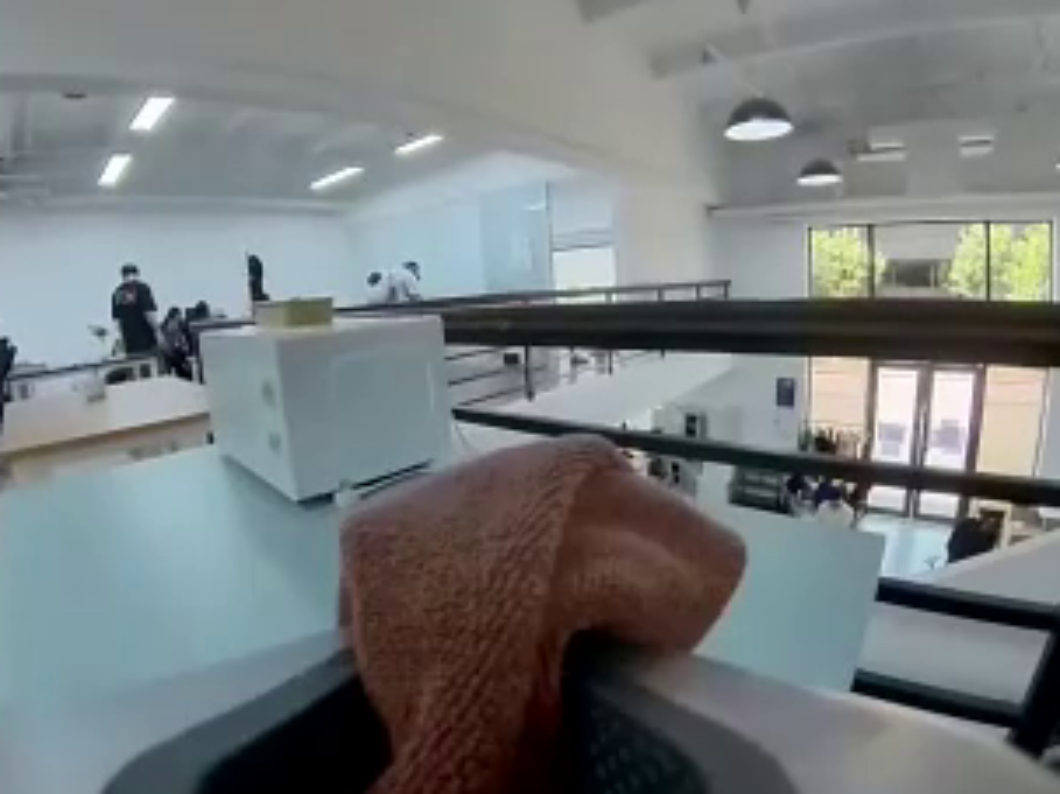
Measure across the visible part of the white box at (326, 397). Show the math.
True span ≈ 24.7 cm
Opposite edges: (321, 328), (333, 492)
Span in pixels = √((333 - 321)² + (492 - 328)²) = 164 px
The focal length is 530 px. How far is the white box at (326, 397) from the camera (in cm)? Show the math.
Depth = focal length × true span / span in pixels = 530 × 24.7 / 164 = 79.8 cm
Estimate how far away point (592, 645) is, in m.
0.086
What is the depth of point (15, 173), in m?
4.642
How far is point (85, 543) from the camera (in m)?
0.647
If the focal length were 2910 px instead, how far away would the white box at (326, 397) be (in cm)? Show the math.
Depth = focal length × true span / span in pixels = 2910 × 24.7 / 164 = 438.3 cm
